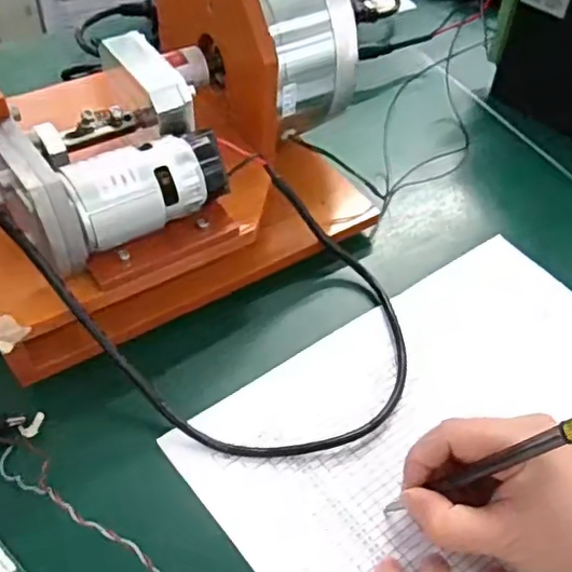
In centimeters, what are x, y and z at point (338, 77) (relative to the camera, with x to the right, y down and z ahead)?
(3.5, -13.0, 44.1)

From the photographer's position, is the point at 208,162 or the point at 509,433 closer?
the point at 509,433

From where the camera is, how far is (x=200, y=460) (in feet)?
1.113

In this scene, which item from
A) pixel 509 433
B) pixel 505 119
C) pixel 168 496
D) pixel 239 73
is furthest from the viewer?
pixel 505 119

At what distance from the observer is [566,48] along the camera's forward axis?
1.836 ft

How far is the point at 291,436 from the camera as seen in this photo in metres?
0.353

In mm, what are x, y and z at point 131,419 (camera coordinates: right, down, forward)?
(-89, 78, 352)

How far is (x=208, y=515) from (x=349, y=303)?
0.186 m

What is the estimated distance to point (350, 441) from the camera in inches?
14.02

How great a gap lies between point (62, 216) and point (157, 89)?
9.7cm

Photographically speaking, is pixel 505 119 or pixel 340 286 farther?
pixel 505 119

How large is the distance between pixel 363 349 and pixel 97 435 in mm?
173

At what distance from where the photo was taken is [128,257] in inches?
13.87

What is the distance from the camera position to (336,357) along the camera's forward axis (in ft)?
1.312

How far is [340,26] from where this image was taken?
42.8cm

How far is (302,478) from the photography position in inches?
13.19

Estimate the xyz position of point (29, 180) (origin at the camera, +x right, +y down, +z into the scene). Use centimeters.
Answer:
(-11.8, -4.5, 30.7)

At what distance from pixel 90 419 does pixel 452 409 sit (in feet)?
0.706

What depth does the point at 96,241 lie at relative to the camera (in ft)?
1.088

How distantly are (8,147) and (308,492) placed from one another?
0.229m

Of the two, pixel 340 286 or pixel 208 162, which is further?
pixel 340 286

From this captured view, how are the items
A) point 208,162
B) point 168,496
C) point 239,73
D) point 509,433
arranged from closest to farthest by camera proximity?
point 509,433 < point 168,496 < point 208,162 < point 239,73

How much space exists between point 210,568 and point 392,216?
11.98 inches
